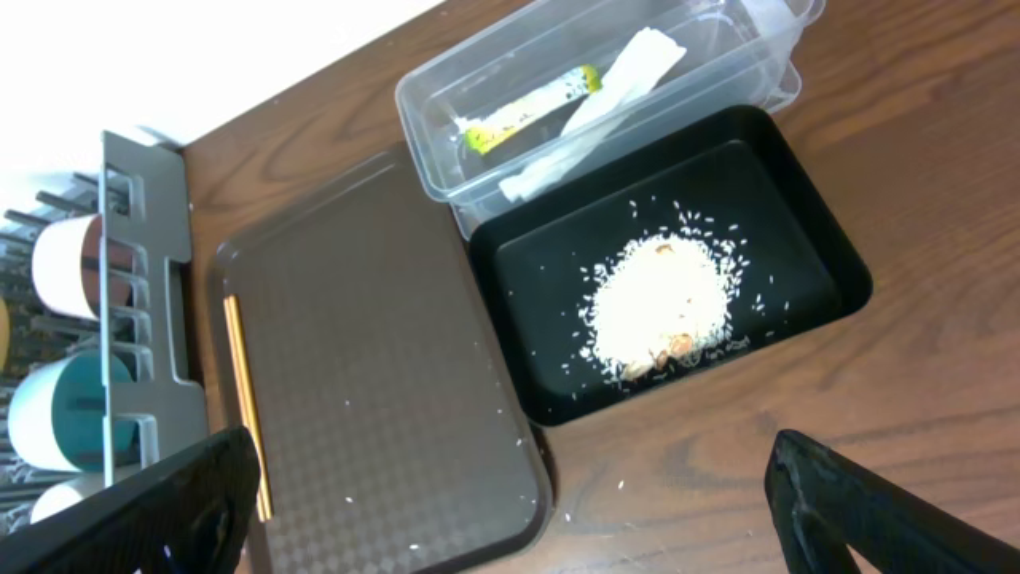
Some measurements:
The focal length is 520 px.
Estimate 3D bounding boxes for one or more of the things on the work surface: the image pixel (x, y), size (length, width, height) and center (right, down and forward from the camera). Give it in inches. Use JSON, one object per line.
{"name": "black rectangular tray", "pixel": [735, 166], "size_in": [11.1, 7.5, 0.8], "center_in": [4.5, -0.7, 17.2]}

